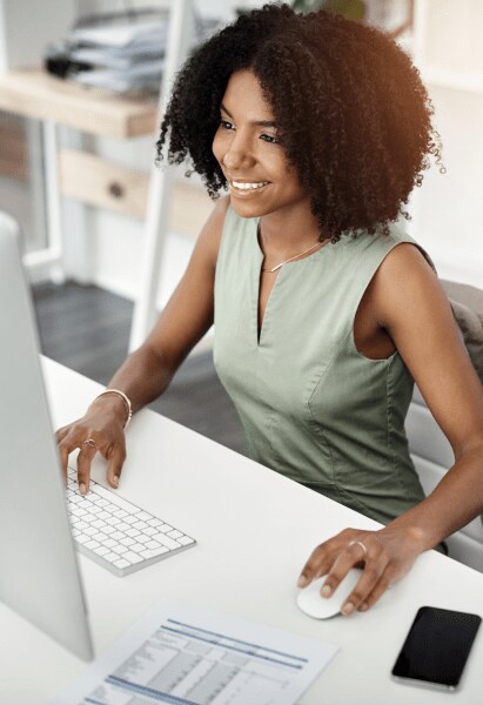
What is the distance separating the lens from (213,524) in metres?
1.21

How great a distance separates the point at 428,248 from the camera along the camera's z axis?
270cm

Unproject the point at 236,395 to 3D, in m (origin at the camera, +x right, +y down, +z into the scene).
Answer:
(-0.01, 0.06, 1.56)

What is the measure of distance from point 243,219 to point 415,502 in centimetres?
48

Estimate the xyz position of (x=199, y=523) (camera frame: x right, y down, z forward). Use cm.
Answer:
(-5, 19, 121)

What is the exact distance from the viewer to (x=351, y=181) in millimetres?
1414

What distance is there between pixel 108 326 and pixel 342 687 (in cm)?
263

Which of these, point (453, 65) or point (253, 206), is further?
point (453, 65)

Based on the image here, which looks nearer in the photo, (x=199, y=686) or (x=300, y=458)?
(x=199, y=686)

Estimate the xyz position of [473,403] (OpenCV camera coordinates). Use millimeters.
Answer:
(281, 62, 1306)

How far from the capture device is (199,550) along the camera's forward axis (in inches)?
45.5

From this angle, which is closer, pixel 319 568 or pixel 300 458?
pixel 319 568

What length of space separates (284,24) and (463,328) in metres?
0.48

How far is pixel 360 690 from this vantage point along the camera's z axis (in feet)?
3.09

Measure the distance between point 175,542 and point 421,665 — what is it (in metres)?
0.31

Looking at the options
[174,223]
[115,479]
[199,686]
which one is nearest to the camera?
[199,686]

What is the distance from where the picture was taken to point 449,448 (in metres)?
1.57

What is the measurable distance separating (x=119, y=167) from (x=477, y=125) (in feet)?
4.46

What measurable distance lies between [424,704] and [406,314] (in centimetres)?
56

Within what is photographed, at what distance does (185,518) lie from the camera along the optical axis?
1215 millimetres

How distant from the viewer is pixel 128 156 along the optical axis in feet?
11.8

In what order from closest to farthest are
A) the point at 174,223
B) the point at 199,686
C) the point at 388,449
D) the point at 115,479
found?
the point at 199,686, the point at 115,479, the point at 388,449, the point at 174,223

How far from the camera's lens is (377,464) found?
1508 millimetres
